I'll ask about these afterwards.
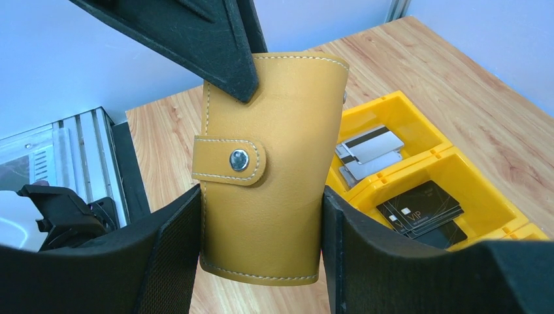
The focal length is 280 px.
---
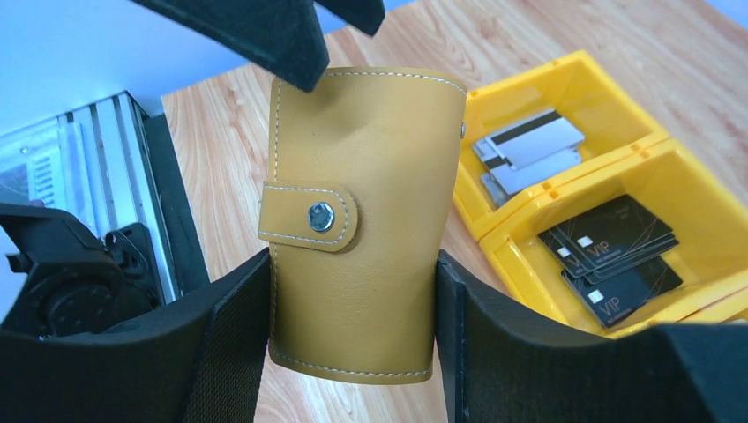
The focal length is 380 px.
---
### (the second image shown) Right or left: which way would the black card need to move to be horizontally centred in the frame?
Left

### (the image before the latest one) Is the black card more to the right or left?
Right

